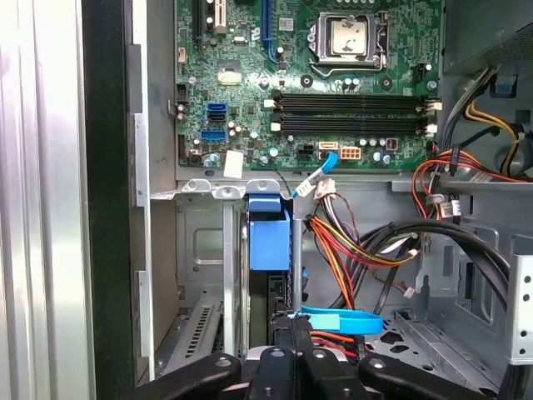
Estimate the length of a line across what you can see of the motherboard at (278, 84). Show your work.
Real span ≈ 24.5 cm
Edge pixels: (176, 84), (438, 84)
Apparent span = 438 - 176 = 262 px
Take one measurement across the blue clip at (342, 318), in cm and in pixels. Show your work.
Real span ≈ 1.4 cm
Edge pixels: (341, 333), (343, 309)
Apparent span = √((343 - 341)² + (333 - 309)²) = 24 px
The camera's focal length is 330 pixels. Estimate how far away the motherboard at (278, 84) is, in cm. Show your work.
Distance from the camera = focal length × real span / apparent span = 330 × 24.5 / 262 = 30.9 cm
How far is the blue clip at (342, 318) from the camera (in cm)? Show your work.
Distance from the camera = focal length × real span / apparent span = 330 × 1.4 / 24 = 19.2 cm
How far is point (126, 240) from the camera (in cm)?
15.6
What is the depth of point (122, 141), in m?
0.15
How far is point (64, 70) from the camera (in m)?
0.15
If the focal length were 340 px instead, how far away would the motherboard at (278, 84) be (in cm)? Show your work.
Distance from the camera = focal length × real span / apparent span = 340 × 24.5 / 262 = 31.8 cm
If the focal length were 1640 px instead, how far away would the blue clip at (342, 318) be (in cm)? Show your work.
Distance from the camera = focal length × real span / apparent span = 1640 × 1.4 / 24 = 95.7 cm
